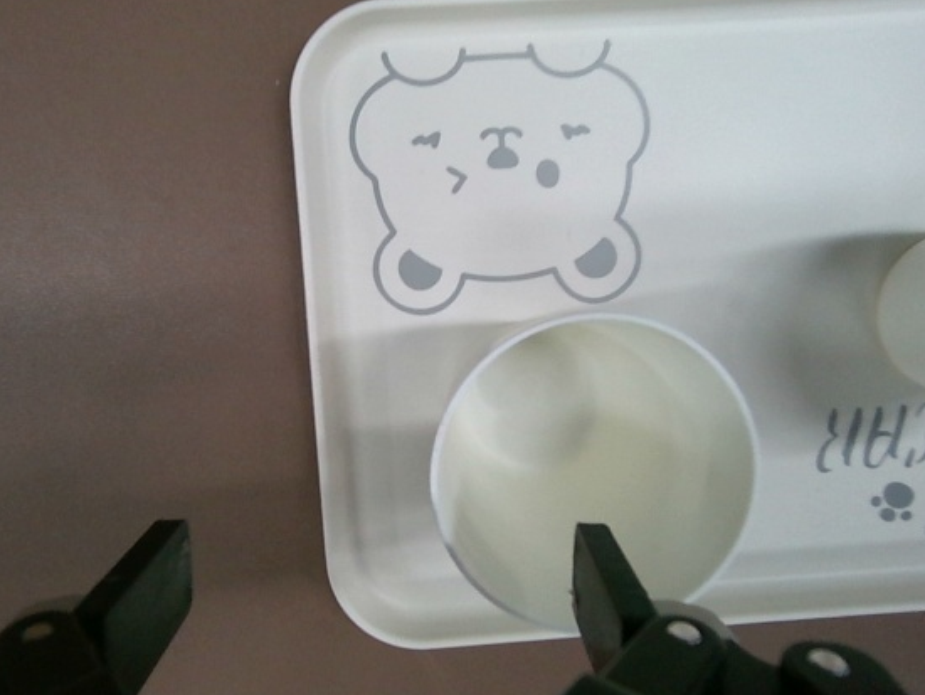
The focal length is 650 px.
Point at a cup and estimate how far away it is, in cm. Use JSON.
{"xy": [915, 305], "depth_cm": 21.5}
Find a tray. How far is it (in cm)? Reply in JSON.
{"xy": [755, 127], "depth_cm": 22.7}
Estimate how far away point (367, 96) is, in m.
0.222
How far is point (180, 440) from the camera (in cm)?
23.4
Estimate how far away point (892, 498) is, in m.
0.239
